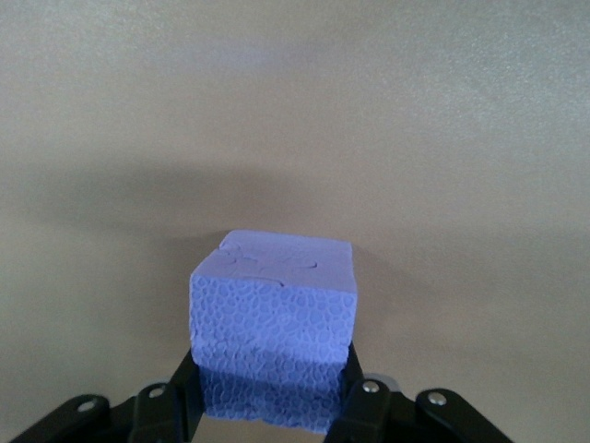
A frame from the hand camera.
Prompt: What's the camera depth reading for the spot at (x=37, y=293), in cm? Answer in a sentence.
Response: Its depth is about 19.5 cm.

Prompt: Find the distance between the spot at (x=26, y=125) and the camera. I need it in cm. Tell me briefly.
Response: About 17.1 cm.

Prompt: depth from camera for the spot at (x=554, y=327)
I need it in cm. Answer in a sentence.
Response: Its depth is about 17.2 cm.

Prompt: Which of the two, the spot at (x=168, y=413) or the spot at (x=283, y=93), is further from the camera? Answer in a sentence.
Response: The farther one is the spot at (x=283, y=93).

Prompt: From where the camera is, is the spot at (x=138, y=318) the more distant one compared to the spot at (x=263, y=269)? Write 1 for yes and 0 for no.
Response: 1

